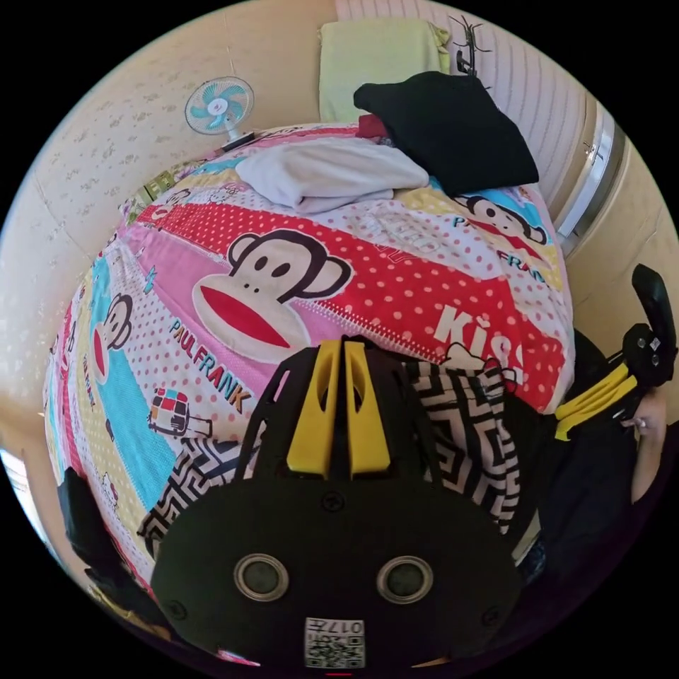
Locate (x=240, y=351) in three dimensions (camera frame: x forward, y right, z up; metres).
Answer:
(0.161, -0.089, -0.003)

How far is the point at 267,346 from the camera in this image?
0.160 metres

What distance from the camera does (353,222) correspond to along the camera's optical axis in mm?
212

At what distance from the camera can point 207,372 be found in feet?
0.524

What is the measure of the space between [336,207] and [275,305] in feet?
0.547

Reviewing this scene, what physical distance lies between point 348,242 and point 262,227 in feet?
0.433

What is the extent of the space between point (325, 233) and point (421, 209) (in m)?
0.139

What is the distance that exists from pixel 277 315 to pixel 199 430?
12.5 cm

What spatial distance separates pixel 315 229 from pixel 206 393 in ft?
0.688

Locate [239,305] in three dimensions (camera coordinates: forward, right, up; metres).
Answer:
(0.181, -0.103, 0.041)

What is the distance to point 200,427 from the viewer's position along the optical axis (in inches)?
5.44

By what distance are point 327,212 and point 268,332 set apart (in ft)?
0.594

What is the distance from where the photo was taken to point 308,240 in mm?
205

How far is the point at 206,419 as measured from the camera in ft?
0.462

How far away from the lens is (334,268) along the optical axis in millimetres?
183

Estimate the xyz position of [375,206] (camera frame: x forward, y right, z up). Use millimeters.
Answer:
(227, 43, 187)

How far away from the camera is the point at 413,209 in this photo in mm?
221

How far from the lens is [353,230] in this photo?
8.03 inches
